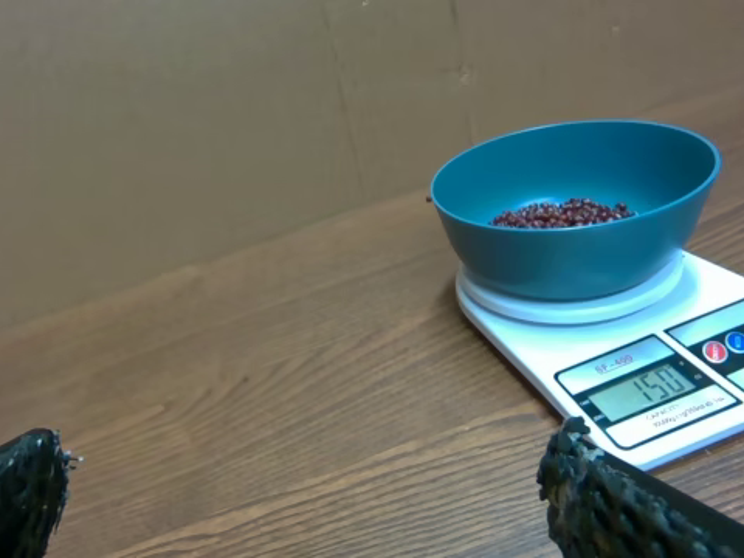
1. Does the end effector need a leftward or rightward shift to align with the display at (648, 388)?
Right
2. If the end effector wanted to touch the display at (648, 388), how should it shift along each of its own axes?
Right by 18.1 cm, then down by 9.7 cm, then forward by 14.4 cm
